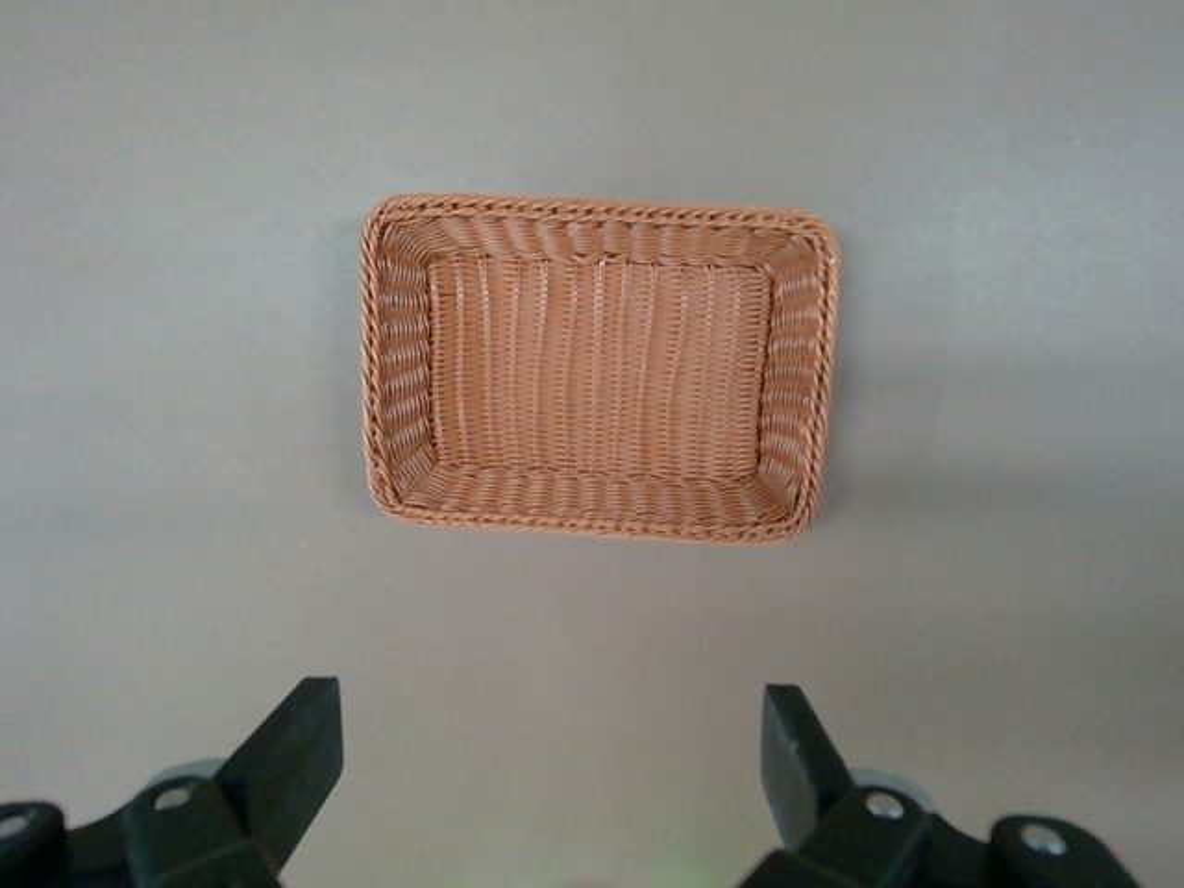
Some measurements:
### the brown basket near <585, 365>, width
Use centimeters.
24.3 cm

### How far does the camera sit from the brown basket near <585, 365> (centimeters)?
58.7 cm

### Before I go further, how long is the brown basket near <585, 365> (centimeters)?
34.3 cm

